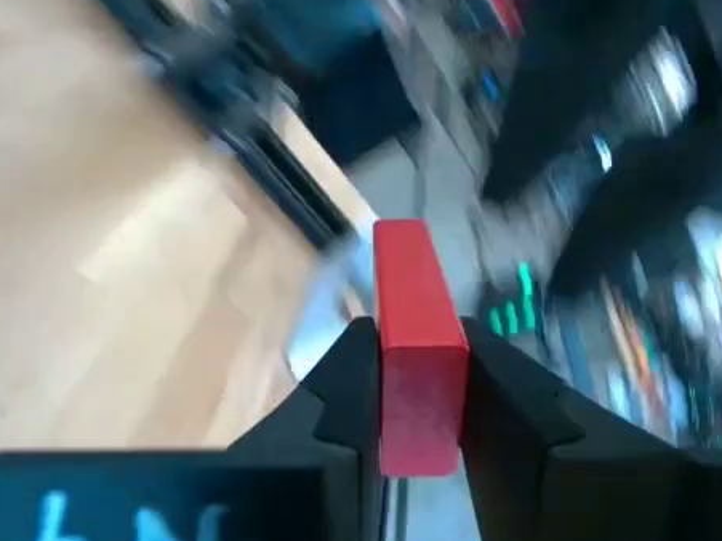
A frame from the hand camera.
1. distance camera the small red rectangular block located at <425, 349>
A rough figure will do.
about 9 cm
